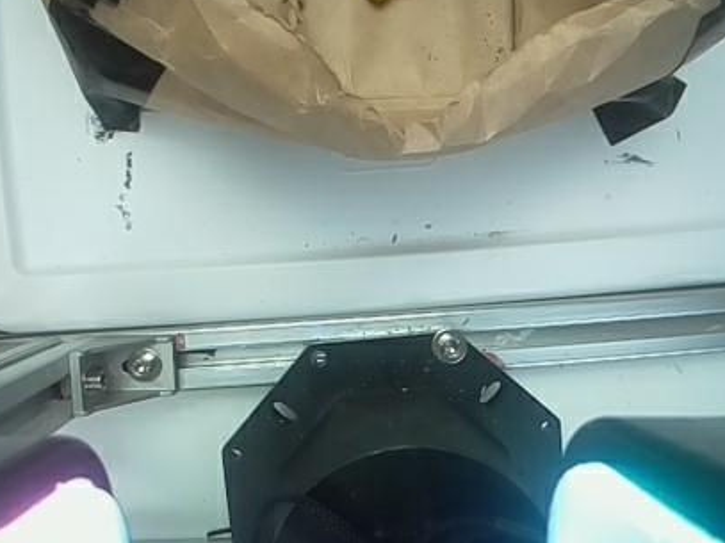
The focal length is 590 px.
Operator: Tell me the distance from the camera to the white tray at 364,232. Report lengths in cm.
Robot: roughly 25.8 centimetres
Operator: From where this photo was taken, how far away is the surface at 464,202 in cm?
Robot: roughly 26.0 centimetres
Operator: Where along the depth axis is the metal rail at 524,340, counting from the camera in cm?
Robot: roughly 26.7 centimetres
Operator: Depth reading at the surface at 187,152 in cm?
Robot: roughly 25.4 centimetres
